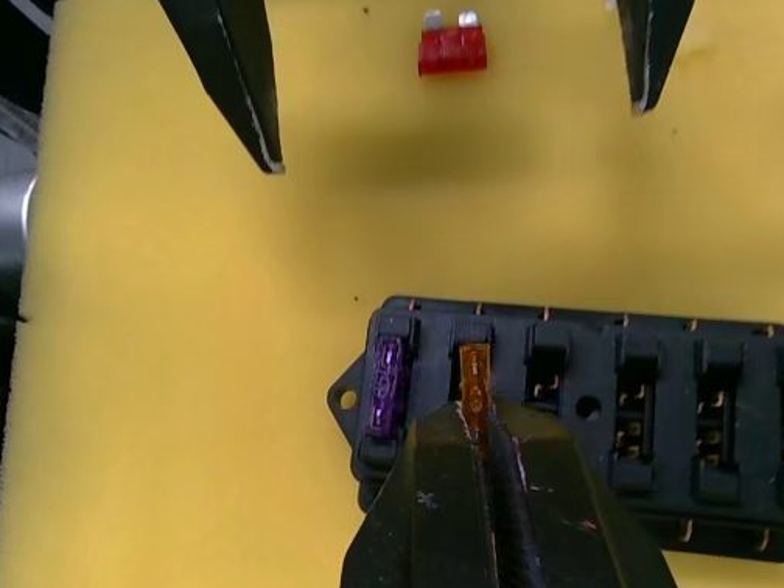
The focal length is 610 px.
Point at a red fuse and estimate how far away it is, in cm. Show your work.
Pixel: (451, 45)
Edges: (420, 43), (486, 43)
Size in pixels = 486 - 420 = 66 px
Real size ~ 1.7 cm
Depth = focal length * real size / size in pixels = 610 * 1.7 / 66 = 15.7 cm
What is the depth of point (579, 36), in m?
0.158
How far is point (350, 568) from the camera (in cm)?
6.3
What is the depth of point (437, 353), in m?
0.123
